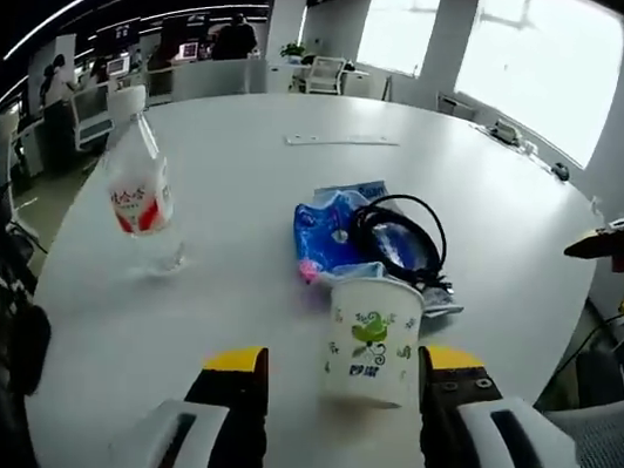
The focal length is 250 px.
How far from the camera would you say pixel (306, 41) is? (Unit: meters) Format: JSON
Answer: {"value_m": 4.735}
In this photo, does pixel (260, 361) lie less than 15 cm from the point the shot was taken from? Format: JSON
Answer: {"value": true}
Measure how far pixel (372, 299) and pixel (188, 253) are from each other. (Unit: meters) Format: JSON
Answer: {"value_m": 0.193}
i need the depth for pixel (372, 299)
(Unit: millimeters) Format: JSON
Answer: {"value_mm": 155}
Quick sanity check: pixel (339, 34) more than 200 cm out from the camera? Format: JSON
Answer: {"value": true}
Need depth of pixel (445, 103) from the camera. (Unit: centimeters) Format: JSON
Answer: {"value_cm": 197.5}
